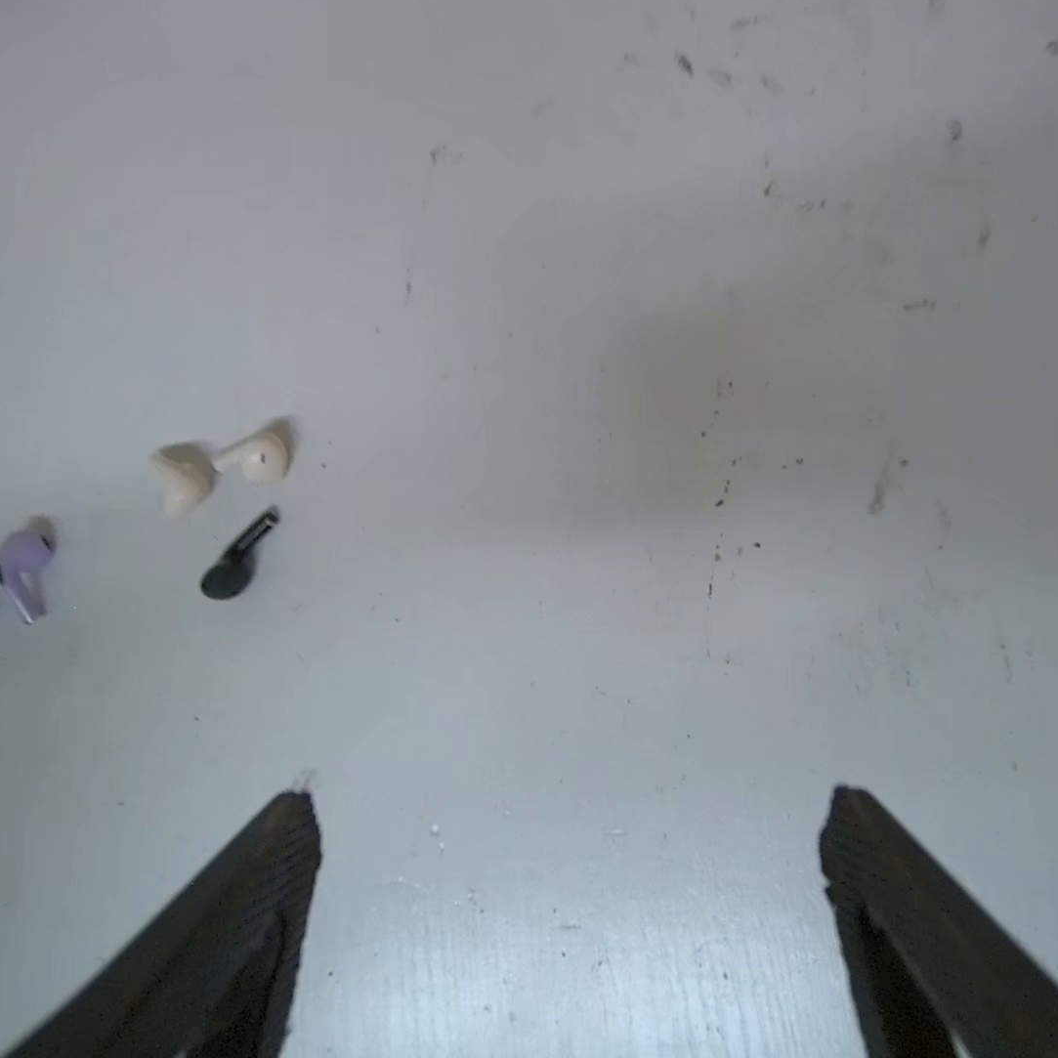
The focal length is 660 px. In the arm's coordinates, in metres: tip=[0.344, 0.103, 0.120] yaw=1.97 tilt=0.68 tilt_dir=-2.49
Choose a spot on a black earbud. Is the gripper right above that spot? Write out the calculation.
Black earbud: pixel (224, 579)
Where the gripper would land: (636, 700)
Error right in the image ≈ -0.144 m
Error up in the image ≈ 0.036 m
Image right, in the arm's axes = (cos(yaw), sin(yaw)) = (cos(1.97), sin(1.97)) = (-0.389, 0.921)
Image up, in the arm's axes = (-sin(yaw), cos(yaw)) = (-0.921, -0.389)
Move = error right * image right + error up * image up = -0.144 * (-0.389, 0.921) + 0.036 * (-0.921, -0.389) = (0.023, -0.147) m
New position = tip + move = (0.344, 0.103) + (0.023, -0.147) = (0.367, -0.044) m
Distance to move = sqrt(0.023^2 + (-0.147)^2) = 0.149 m
Lined up (within 0.02 m)? 0.149 >= 0.02, so no
